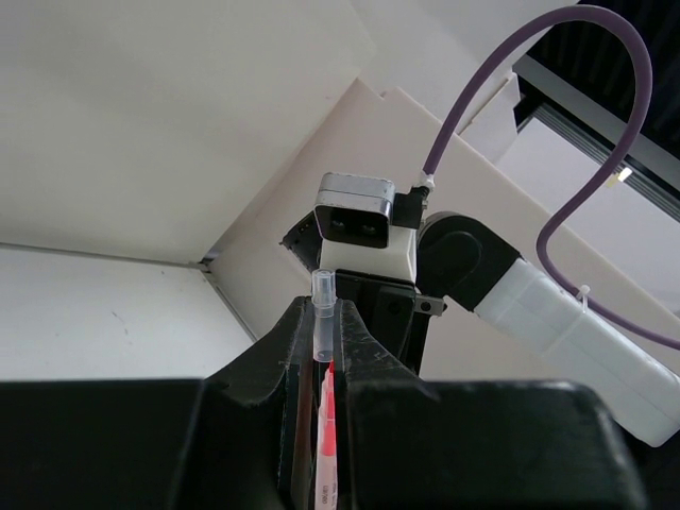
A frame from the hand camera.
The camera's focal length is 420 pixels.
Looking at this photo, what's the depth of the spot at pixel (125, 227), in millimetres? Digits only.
670

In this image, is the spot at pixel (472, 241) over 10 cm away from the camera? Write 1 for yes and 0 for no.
1

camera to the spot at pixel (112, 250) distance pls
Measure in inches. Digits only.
26.9

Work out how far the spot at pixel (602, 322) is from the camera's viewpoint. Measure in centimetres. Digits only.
31.4

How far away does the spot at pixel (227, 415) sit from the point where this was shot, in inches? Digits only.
1.7

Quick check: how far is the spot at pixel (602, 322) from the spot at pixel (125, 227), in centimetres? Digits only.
66.3

